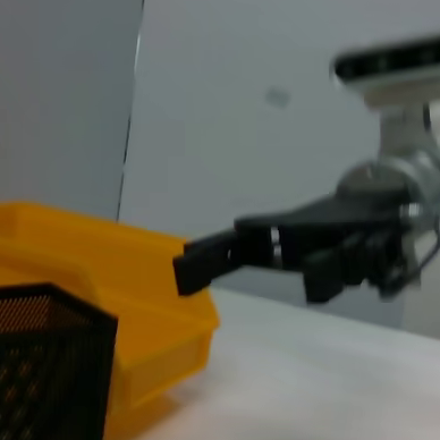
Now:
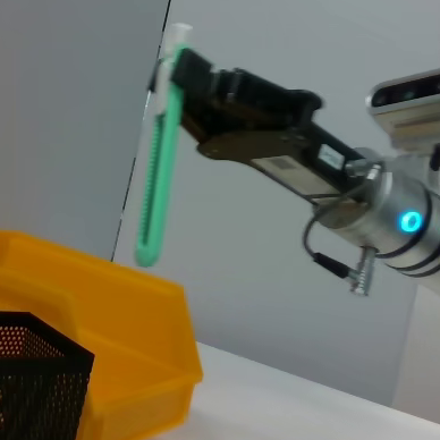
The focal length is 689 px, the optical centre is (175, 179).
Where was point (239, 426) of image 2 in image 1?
[257, 364]
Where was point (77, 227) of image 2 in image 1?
[81, 188]
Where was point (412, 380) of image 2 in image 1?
[418, 298]
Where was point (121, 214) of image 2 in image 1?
[123, 168]
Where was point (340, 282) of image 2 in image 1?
hidden
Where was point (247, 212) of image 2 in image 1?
[246, 157]
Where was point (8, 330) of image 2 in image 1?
[32, 301]
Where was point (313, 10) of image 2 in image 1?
out of view
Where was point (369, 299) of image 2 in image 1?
hidden
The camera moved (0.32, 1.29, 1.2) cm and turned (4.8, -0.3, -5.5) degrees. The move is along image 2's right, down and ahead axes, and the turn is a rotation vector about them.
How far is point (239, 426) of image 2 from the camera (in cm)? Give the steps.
Same point in image 1: (257, 364)
Lens distortion: small
Without the rotation = (257, 364) rotated by (-4.8, 0.3, 5.5) degrees = (241, 435)
Parallax in y = 435 - 426 = 9 px, too small to triangulate
Estimated depth: about 60.2 cm
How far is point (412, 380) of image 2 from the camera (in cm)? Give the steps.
Same point in image 1: (418, 298)
Lens distortion: small
Without the rotation = (418, 298) rotated by (-4.8, 0.3, 5.5) degrees = (411, 382)
Parallax in y = 382 - 380 = 2 px, too small to triangulate
Estimated depth: about 243.7 cm
